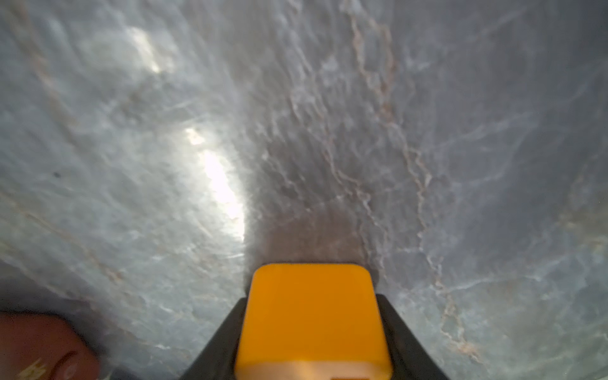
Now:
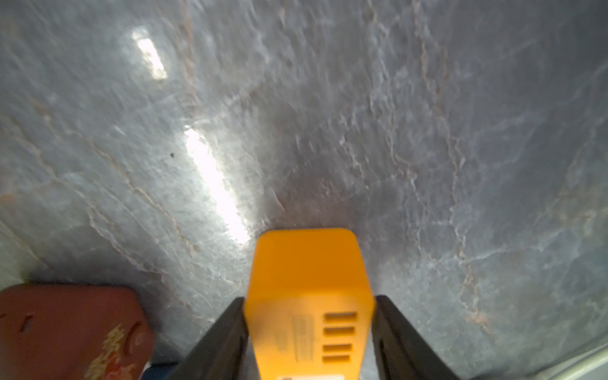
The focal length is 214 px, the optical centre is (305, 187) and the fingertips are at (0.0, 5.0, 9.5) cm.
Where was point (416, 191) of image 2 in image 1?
[372, 214]
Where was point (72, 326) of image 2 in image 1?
out of view
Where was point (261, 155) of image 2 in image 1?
[166, 174]
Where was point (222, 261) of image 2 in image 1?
[154, 289]
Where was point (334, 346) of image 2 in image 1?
out of view
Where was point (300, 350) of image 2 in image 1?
out of view
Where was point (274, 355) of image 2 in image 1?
out of view
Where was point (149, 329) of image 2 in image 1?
[92, 356]
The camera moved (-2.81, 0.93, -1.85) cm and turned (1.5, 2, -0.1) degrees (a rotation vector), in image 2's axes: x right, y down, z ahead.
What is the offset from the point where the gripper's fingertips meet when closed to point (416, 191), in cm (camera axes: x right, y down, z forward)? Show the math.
In image 1: (372, 214)
Lens distortion: small
Without the rotation = (372, 214) rotated by (-1.5, -2, 0.1) degrees = (364, 220)
Shift in x = 364 − 416 = -52 px
Pixels from centre = 364 − 305 = 59 px
Depth = (focal length × move right − pixels from centre × move ahead) ÷ shift = (214 × (-2.81) − 59 × (-1.85)) ÷ (-52) = (-601.34 − (-109.15)) ÷ (-52) = -492.19 ÷ (-52) = 9.5 cm
Right of the camera = (x − centre x) × depth ÷ focal length = (416 − 305) × 9.5 ÷ 214 = 4.9 cm
Down from the camera = (y − centre y) × depth ÷ focal length = (191 − 187) × 9.5 ÷ 214 = 0.2 cm
Offset = (right, down, depth) − fingertips = (4.9, 0.2, 9.5) − (0.0, 5.0, 9.5) = (4.9, -4.8, 0.0) cm
Would the fingertips close on that exact spot? no
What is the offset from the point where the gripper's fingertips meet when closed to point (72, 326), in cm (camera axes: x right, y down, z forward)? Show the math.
In image 1: out of view, so can't triangulate
Depth ≈ 9.0 cm
Right of the camera ≈ -9.9 cm
Down from the camera ≈ 5.5 cm
Offset = (right, down, depth) − fingertips = (-9.9, 5.5, 9.0) − (0.0, 5.0, 9.5) = (-9.9, 0.5, -0.5) cm
Would the fingertips close on that exact spot? no
